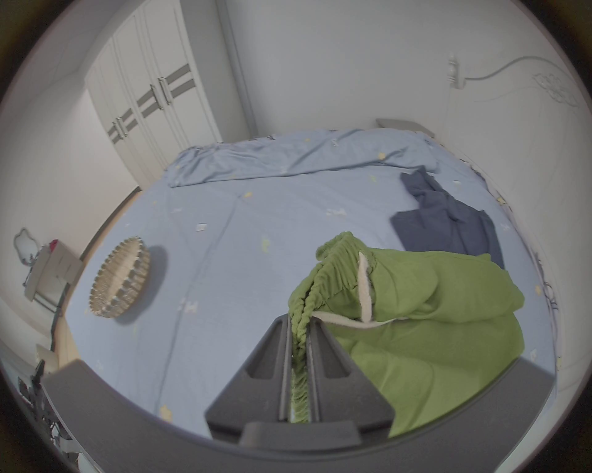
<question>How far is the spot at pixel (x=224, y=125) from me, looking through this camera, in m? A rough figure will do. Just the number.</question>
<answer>1.00</answer>
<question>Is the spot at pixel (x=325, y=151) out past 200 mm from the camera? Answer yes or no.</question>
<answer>Yes.</answer>
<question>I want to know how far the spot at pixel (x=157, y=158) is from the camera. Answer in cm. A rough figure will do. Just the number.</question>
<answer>118</answer>
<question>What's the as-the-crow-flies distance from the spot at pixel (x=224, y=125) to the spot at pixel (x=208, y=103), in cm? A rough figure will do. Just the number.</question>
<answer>21</answer>
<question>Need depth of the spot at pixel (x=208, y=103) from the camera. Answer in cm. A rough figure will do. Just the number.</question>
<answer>81</answer>
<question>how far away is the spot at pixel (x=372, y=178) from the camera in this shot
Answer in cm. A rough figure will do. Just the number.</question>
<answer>49</answer>
